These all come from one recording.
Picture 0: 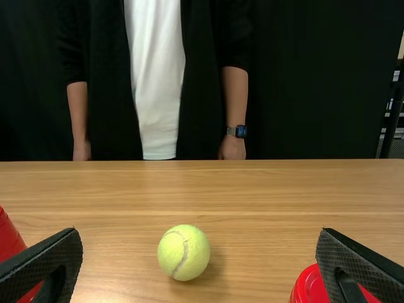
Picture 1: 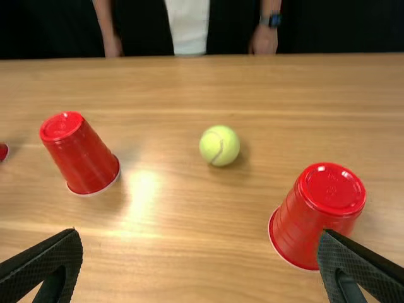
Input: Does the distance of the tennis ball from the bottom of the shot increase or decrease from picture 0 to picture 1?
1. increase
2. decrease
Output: 1. increase
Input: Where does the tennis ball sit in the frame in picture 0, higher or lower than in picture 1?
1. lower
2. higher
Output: 1. lower
